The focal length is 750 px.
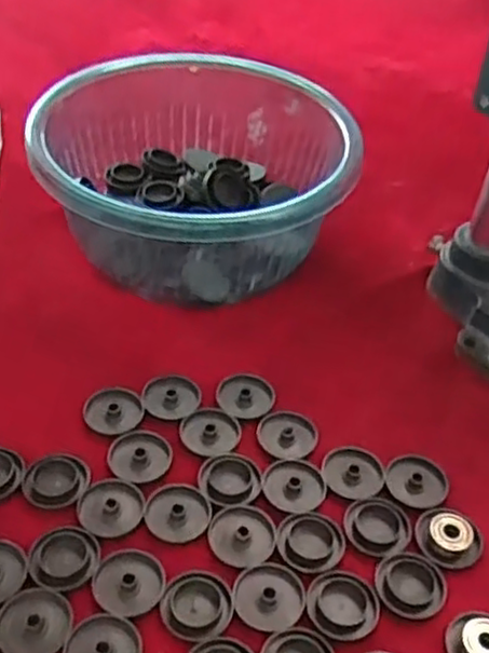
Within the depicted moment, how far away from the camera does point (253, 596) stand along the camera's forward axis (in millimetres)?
348

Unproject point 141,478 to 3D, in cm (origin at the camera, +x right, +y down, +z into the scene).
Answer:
(-5.4, 8.0, 39.4)

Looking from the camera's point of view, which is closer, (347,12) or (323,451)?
(323,451)

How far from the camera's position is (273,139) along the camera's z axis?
585 mm

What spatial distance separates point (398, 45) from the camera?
83.0cm

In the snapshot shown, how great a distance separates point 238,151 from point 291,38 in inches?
11.18

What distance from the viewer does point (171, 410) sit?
429mm

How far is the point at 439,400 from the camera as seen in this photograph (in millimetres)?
454

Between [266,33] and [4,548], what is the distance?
2.137 ft

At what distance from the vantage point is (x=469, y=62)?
31.69 inches

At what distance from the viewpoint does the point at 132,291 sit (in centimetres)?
49.5

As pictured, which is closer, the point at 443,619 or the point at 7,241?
the point at 443,619

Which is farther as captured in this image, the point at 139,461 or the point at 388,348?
the point at 388,348

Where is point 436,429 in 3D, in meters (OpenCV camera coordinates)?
(0.111, 0.060, 0.435)

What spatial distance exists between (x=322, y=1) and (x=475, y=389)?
0.590 meters

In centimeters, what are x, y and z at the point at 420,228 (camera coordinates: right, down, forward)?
(13.5, -7.5, 58.2)

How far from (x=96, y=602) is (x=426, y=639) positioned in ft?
0.500

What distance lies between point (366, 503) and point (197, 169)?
31.0 cm

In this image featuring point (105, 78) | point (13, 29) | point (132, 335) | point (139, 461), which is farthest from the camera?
point (13, 29)

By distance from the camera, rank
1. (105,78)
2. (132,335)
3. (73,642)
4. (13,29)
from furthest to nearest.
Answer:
(13,29), (105,78), (132,335), (73,642)

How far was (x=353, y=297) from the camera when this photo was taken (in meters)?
0.511

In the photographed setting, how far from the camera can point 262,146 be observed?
593 mm

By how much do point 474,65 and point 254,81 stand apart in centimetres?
35.2
